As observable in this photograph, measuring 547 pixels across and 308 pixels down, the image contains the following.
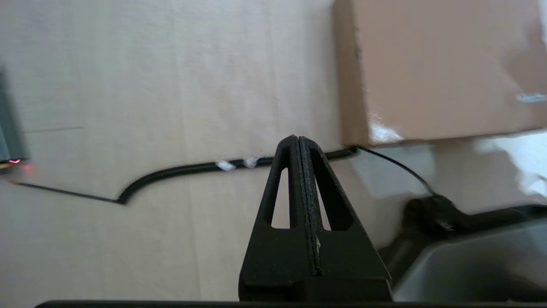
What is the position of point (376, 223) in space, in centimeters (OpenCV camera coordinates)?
(23.3, 15.2, 63.5)

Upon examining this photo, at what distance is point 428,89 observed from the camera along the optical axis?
18.66 inches

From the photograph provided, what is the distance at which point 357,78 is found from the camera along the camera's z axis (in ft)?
1.64

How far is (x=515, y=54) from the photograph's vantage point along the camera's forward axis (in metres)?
0.48

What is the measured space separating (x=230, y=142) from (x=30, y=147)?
423 millimetres

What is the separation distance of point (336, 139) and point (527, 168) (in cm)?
46.6

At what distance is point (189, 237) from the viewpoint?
621mm

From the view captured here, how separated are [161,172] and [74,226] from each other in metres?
0.23

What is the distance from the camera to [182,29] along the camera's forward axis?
597 millimetres

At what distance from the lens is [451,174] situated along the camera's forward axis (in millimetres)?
642

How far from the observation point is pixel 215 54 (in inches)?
23.80

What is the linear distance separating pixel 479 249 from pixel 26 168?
33.40 inches

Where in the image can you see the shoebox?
[445,68]

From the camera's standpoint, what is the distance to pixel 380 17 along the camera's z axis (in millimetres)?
478

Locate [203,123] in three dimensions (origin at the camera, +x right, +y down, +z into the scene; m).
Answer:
(-0.155, -0.074, 0.610)
